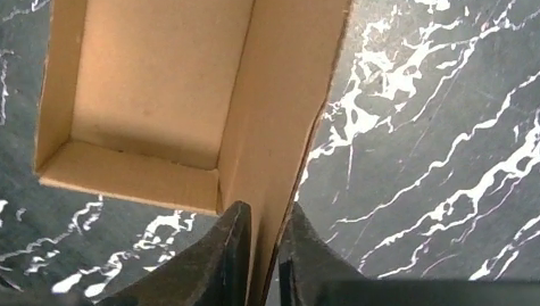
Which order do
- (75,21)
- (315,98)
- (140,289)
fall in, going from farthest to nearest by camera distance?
(75,21)
(315,98)
(140,289)

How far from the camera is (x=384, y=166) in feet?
1.030

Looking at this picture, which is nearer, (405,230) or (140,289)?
(140,289)

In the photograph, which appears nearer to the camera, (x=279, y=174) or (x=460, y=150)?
(x=279, y=174)

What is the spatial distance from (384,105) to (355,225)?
3.32 inches

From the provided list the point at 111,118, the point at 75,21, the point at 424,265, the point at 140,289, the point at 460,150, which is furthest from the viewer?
the point at 424,265

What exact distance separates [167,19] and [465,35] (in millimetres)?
172

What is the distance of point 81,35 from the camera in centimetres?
26.4

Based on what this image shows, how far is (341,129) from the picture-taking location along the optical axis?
30.2 centimetres

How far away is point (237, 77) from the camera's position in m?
0.277

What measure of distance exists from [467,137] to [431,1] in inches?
3.54

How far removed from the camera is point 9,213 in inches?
12.04

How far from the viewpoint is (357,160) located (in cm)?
31.1

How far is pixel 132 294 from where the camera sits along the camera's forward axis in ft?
0.266

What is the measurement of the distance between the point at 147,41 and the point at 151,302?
0.218 m

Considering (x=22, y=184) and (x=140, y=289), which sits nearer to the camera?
(x=140, y=289)

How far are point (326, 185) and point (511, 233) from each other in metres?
0.141

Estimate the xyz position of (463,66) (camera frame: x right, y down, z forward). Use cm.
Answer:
(11.7, -5.2, 29.3)

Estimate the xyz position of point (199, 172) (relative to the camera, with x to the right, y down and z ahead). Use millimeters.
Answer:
(-41, 11, 295)

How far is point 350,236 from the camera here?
331mm

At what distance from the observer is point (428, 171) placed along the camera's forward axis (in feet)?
1.043

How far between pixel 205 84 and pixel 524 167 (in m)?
0.217

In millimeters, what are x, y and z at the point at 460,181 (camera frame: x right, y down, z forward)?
(127, 19, 323)
